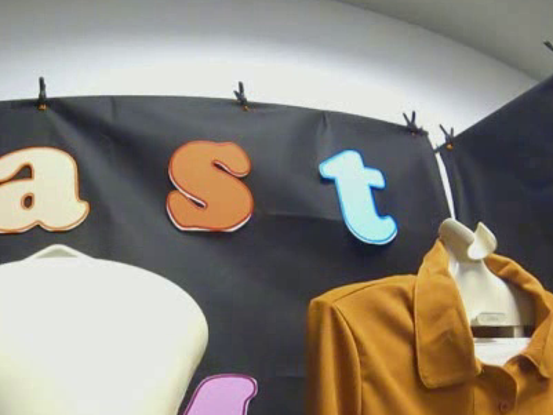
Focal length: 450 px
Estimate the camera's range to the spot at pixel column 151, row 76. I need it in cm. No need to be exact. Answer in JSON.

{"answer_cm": 122}

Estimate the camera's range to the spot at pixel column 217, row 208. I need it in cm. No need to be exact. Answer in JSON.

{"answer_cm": 106}

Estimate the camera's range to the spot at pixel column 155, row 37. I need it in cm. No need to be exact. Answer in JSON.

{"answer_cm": 132}

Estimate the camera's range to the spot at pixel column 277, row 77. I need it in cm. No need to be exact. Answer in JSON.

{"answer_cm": 140}

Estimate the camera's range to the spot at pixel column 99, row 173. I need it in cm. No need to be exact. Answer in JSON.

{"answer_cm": 99}

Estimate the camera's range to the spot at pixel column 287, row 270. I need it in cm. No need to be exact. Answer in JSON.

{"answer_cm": 105}

